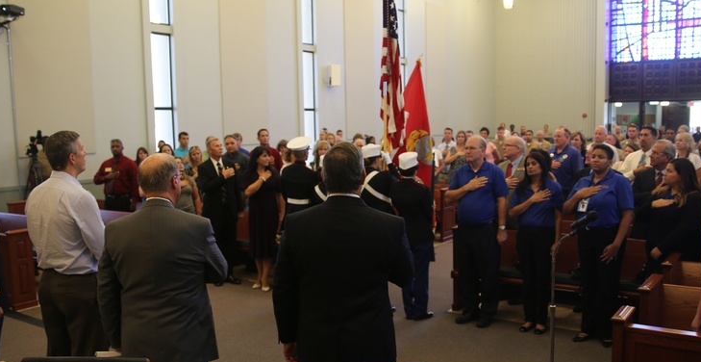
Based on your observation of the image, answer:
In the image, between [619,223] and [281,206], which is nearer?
[619,223]

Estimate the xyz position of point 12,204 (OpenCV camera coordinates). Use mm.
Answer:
(-4373, 302, 7697)

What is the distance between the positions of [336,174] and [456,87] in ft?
50.3

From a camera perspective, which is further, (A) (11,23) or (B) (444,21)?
(B) (444,21)

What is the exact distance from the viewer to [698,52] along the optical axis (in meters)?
15.3

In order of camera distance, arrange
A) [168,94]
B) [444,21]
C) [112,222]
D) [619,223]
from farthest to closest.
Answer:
[444,21] → [168,94] → [619,223] → [112,222]

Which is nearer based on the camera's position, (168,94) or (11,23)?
(11,23)

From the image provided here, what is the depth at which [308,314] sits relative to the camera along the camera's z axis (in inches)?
90.6

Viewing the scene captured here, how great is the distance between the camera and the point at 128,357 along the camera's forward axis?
217cm

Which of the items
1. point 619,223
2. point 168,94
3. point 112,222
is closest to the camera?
point 112,222

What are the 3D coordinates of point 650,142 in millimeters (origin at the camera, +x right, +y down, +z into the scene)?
(3489, -443, 6767)

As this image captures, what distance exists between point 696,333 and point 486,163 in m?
2.42

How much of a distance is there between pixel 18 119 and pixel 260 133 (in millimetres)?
3210

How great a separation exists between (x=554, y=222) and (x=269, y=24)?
26.6ft

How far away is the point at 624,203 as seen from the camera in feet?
14.4

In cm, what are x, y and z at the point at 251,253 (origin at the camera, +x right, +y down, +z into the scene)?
(-105, 77, 630)

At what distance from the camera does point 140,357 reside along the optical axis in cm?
223

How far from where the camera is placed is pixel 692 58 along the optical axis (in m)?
15.4

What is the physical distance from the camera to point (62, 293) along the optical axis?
2.96 meters

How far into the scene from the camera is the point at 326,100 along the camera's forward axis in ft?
41.9

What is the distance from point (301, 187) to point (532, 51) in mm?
14550

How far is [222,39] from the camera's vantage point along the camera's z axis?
416 inches

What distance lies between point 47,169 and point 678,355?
7793 millimetres
